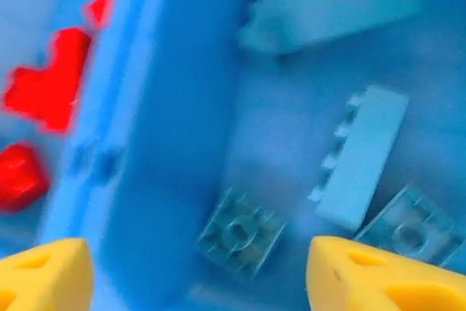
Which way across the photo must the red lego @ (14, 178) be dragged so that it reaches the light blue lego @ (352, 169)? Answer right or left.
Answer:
right
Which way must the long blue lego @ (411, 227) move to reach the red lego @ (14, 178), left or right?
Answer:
left
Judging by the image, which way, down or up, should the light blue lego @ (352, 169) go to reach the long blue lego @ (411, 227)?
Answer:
down
